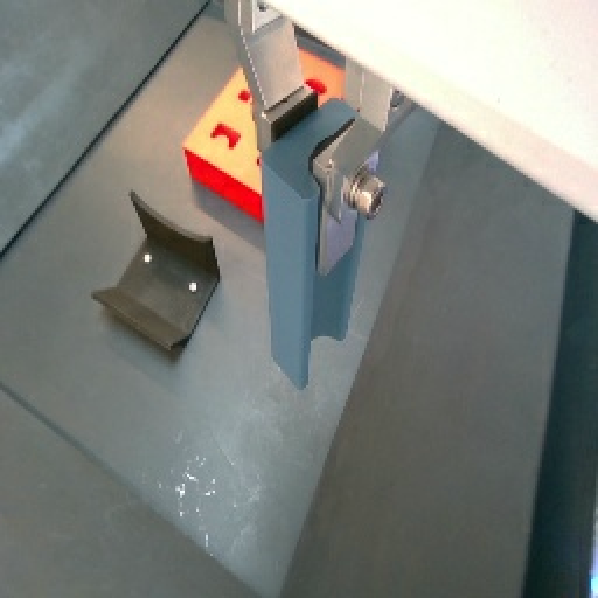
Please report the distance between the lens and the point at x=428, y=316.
Close to 16.1 inches.

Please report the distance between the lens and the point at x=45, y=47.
Close to 21.5 inches.

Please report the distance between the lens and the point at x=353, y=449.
Close to 15.4 inches.

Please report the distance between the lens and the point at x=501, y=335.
Close to 13.1 inches.

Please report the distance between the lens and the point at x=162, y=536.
Close to 14.7 inches.

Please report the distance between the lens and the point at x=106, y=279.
Close to 19.7 inches.

